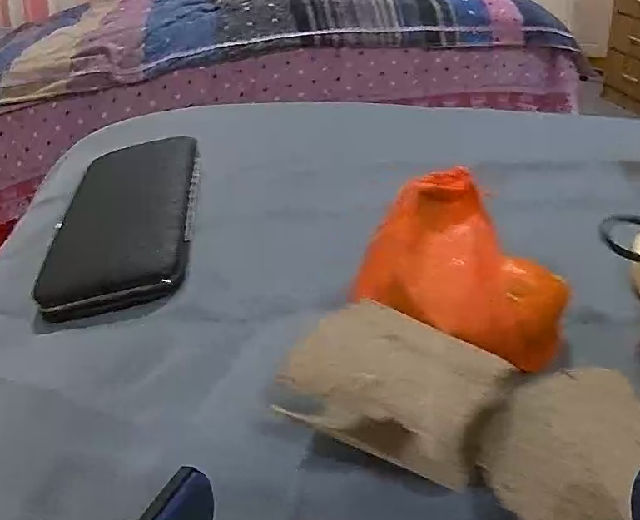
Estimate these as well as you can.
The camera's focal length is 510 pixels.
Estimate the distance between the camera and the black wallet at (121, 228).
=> About 25.5 centimetres.
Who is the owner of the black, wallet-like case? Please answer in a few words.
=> Cannot be determined from the photo.
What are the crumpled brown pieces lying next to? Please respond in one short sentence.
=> The crumpled brown pieces are lying next to an orange plastic-wrapped item.
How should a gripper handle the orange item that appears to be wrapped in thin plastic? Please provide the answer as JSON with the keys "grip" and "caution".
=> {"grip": "Grasp gently by the gathered top", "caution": "Avoid tearing the thin wrapping or squeezing the contents"}
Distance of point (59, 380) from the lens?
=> About 19.1 centimetres.
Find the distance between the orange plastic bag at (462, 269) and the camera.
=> About 18.8 centimetres.
